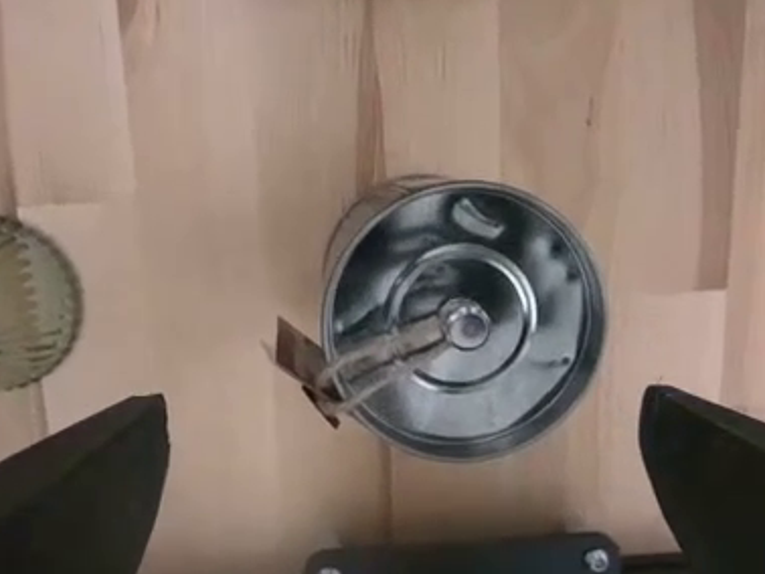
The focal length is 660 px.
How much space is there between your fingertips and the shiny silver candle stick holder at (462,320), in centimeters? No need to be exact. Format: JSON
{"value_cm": 6}

